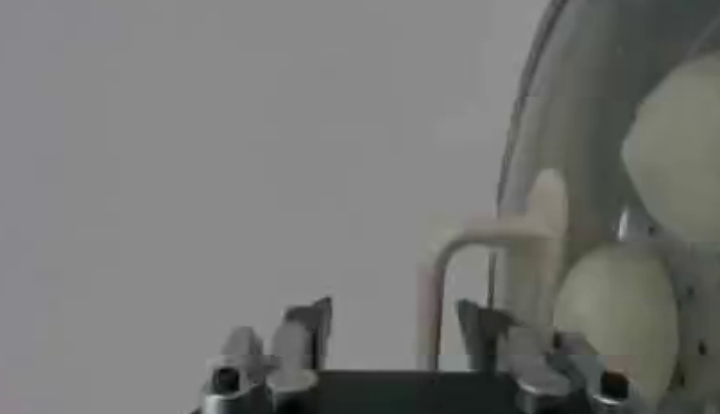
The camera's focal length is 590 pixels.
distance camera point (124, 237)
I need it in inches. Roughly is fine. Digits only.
20
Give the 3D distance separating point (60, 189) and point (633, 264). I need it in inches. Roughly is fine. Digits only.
17
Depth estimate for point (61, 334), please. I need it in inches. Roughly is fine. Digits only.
21
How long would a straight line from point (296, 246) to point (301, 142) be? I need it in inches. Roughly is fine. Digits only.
4
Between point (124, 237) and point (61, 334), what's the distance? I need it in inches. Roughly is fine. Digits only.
4
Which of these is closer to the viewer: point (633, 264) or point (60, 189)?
point (633, 264)
